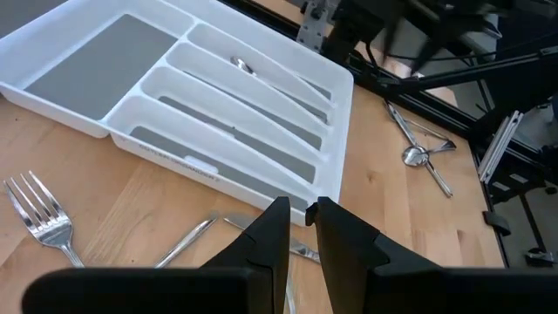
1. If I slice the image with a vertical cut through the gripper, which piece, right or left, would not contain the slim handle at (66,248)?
Right.
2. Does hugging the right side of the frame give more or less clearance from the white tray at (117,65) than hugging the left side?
More.
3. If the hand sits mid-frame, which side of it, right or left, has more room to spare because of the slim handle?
Right.
